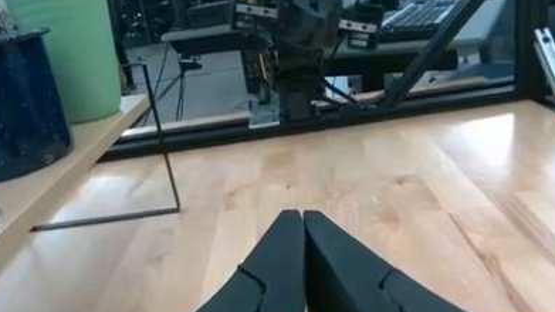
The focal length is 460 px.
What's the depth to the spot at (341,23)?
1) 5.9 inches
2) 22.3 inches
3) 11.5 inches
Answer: 2) 22.3 inches
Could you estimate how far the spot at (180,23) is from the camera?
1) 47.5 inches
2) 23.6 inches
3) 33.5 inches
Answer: 1) 47.5 inches
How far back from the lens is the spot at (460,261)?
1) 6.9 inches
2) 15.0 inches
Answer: 2) 15.0 inches
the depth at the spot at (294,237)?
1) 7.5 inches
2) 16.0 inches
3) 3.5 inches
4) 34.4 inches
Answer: 3) 3.5 inches
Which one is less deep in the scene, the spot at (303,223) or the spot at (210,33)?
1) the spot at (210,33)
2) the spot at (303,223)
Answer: 2) the spot at (303,223)
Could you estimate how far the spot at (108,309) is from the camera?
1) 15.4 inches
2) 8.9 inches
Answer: 1) 15.4 inches
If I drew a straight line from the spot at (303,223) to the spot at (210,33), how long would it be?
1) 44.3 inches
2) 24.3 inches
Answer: 1) 44.3 inches
